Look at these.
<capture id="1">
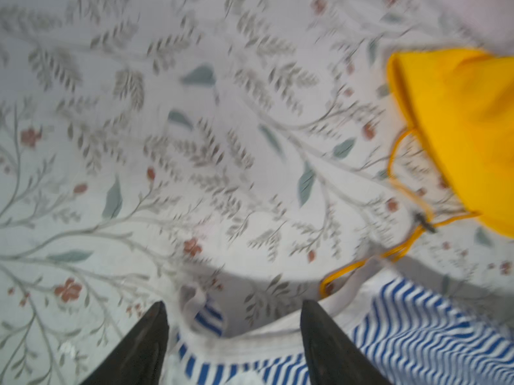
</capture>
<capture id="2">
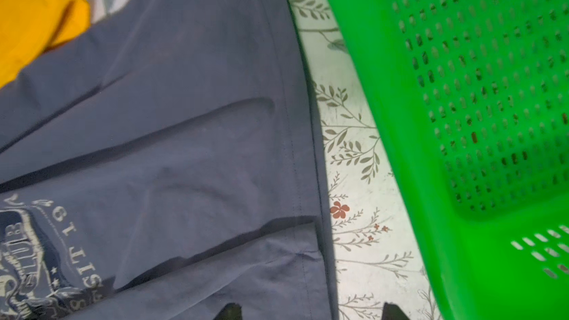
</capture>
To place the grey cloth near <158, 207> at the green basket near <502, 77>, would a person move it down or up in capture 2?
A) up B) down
A
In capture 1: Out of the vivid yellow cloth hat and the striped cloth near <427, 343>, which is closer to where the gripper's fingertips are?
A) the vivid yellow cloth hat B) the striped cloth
B
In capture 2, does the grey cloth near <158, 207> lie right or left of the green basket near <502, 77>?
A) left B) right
A
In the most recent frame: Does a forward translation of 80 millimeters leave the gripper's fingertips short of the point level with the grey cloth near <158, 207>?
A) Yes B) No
A
